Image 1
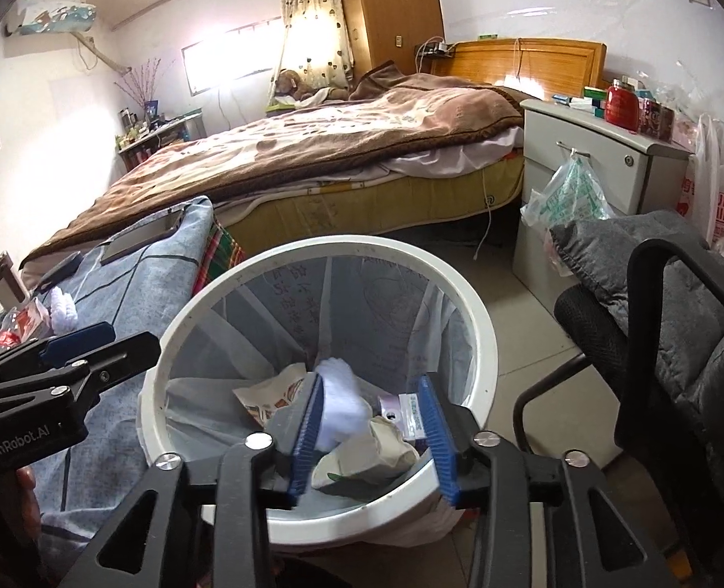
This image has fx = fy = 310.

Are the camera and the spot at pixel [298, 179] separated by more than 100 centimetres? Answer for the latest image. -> No
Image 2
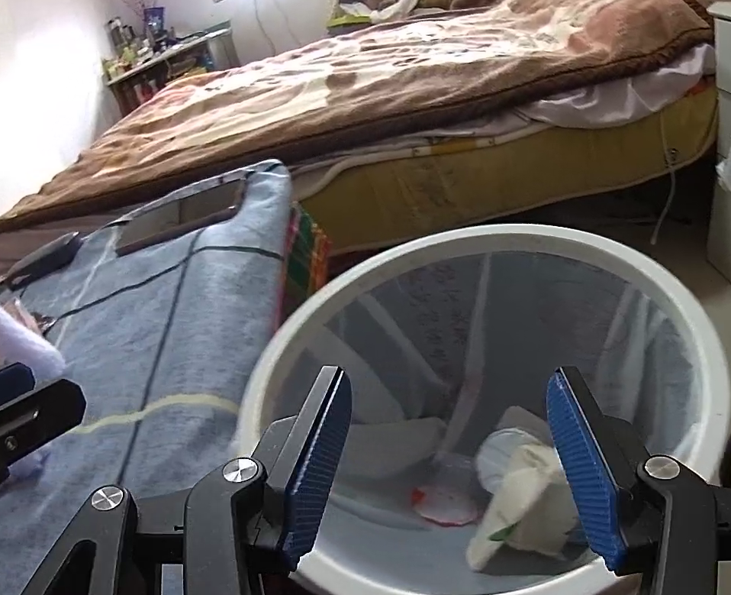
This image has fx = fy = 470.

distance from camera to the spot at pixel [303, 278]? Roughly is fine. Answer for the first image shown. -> 29 centimetres, roughly.
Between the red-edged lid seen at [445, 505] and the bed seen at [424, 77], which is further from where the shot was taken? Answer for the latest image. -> It's the bed.
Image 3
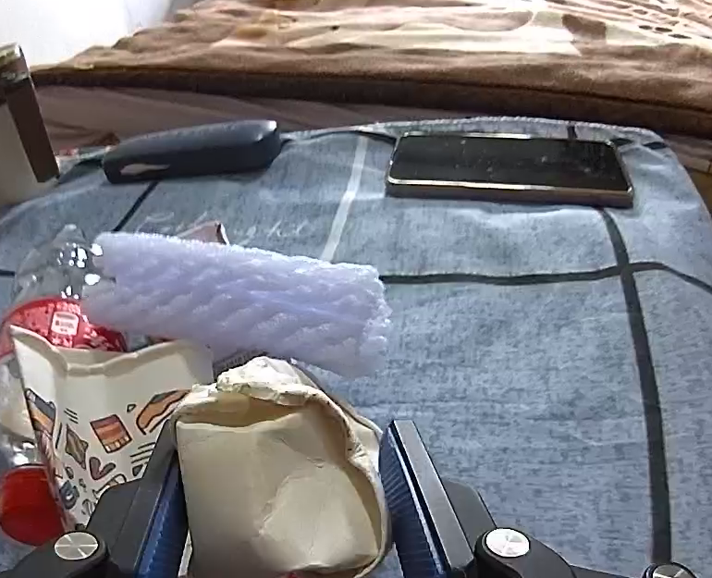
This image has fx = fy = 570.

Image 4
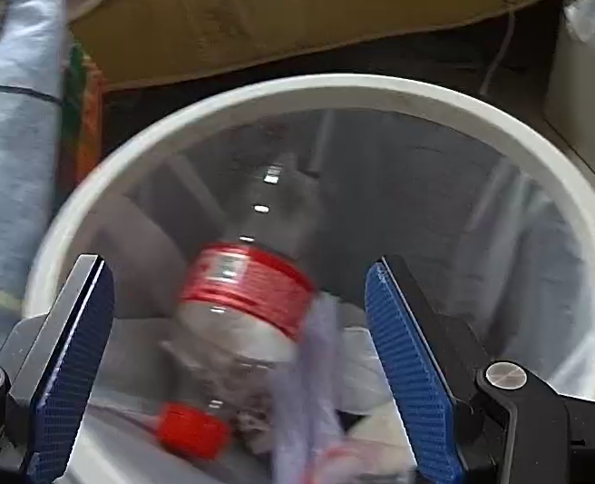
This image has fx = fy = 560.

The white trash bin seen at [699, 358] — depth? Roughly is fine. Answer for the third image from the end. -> I'd estimate 17 centimetres.
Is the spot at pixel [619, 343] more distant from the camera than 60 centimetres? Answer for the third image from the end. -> No
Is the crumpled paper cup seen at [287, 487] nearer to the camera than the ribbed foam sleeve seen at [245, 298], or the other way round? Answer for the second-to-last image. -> Closer: the crumpled paper cup
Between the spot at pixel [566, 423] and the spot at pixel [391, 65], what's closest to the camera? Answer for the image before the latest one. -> Pretty sure it's the spot at pixel [566, 423].
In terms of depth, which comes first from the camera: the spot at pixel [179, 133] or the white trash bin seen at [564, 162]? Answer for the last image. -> Looks like the white trash bin seen at [564, 162].
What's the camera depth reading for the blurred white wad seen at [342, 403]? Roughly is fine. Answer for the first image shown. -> Somewhere near 25 centimetres.
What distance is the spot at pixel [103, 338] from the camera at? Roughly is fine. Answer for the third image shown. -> Roughly 20 centimetres from the viewpoint.
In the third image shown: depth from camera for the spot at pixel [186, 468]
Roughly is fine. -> That's 10 centimetres.
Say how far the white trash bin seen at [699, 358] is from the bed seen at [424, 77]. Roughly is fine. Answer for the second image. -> Best guess: 86 centimetres.
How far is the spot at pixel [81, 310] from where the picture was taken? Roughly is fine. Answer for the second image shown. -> 40 centimetres or so.
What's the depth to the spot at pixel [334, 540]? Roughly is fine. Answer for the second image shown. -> It's 19 centimetres away.
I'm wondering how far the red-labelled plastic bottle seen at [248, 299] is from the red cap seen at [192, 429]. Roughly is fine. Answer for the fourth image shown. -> ~6 centimetres
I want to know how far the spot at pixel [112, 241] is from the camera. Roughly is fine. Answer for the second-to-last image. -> I'd estimate 18 centimetres.
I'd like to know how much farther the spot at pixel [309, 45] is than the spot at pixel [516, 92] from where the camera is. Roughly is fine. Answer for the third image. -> Looks like 24 centimetres.
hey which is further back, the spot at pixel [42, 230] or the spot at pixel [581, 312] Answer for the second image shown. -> My answer is the spot at pixel [42, 230].
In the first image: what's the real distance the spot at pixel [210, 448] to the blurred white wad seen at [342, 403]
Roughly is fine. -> approx 11 centimetres
